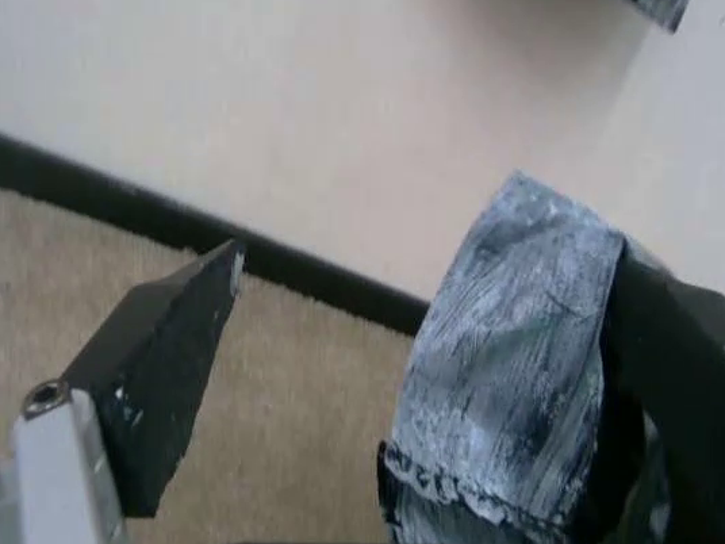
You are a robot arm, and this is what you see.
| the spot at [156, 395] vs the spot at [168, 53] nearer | spot at [156, 395] |
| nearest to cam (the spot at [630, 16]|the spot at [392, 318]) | spot at [630, 16] |
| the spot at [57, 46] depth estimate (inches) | 18.8 |
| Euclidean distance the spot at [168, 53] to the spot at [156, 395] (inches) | 18.7 |
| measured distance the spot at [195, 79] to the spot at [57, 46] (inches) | 5.6 |
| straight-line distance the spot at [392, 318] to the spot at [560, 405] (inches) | 21.4 |
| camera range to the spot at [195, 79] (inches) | 19.5 |
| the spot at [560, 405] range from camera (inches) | 4.2 |
